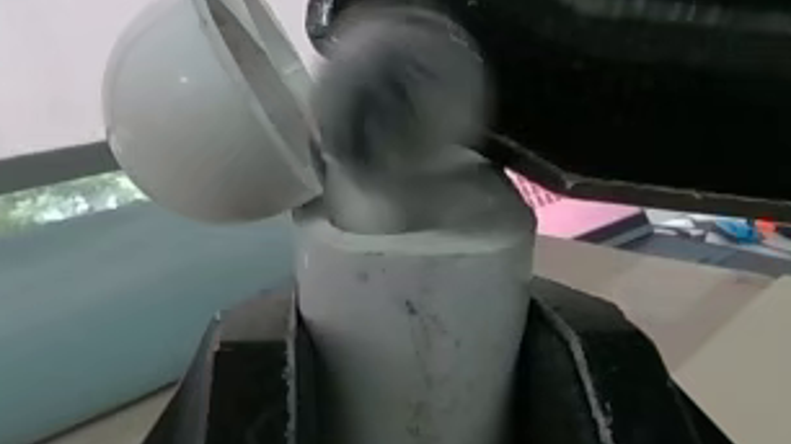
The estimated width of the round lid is 1.7 centimetres.
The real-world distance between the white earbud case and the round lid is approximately 2.8 centimetres.
